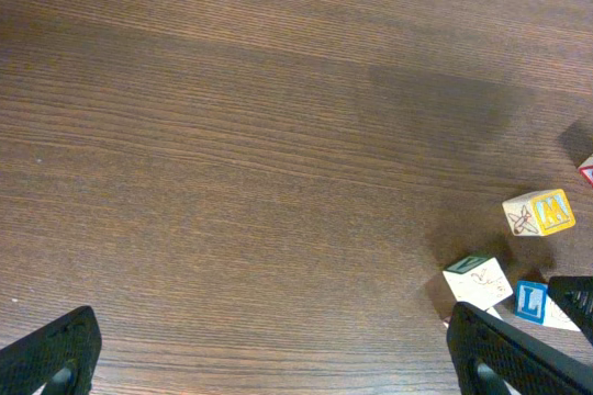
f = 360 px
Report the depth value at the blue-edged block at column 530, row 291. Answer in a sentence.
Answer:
The blue-edged block at column 530, row 291 lies at roughly 27.6 centimetres from the camera.
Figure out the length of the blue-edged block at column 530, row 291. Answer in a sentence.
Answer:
The overall length of the blue-edged block at column 530, row 291 works out to 2.9 centimetres.
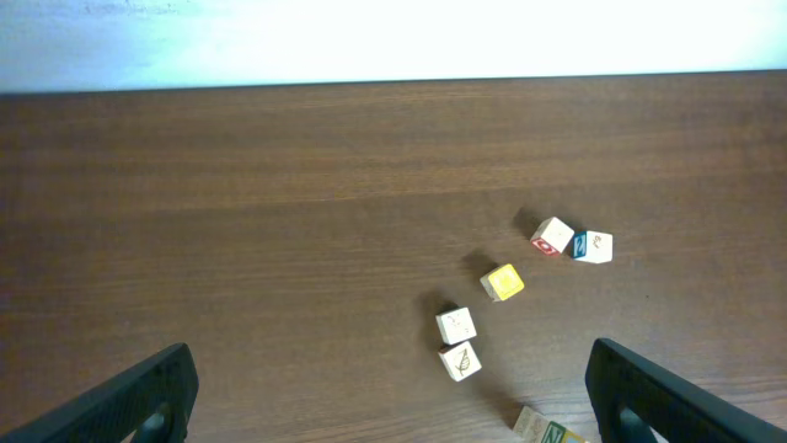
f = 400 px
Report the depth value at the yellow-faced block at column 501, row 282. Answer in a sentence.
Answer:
The yellow-faced block at column 501, row 282 lies at roughly 43.2 centimetres from the camera.
